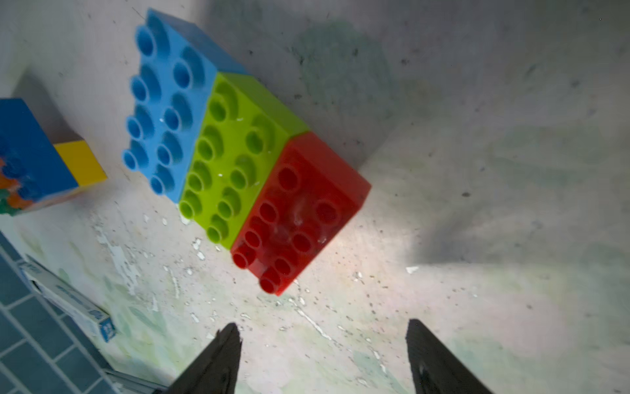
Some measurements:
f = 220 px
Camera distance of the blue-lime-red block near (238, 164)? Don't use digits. three inches
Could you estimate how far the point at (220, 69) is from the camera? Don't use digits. three inches
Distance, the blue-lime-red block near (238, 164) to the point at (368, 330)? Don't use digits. five inches
